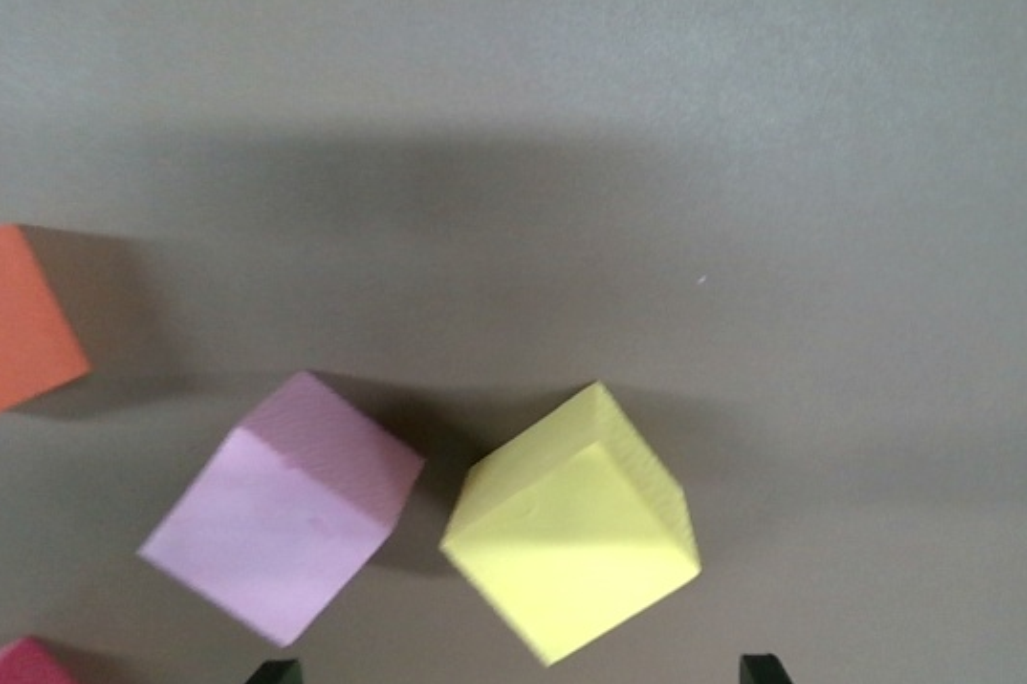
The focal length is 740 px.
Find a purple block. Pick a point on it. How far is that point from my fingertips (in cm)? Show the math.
Where the fingertips would meet: at (523, 665), depth: about 16.4 cm
Purple block: at (306, 484), depth: about 23.7 cm
Ahead = object depth - fingertip depth = 23.7 - 16.4 = 7.3 cm
Right of the fingertips: about -7.4 cm
Down from the fingertips: about -3.2 cm
Straight-line distance = sqrt(ahead^2 + right^2 + down^2) = sqrt(7.3^2 + (-7.4)^2 + (-3.2)^2) = 10.9 cm
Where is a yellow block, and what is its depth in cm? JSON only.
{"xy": [570, 526], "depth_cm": 23.6}
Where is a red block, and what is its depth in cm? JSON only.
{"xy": [18, 346], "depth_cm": 25.9}
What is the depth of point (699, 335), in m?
0.27
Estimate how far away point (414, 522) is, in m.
0.30
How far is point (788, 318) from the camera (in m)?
0.27
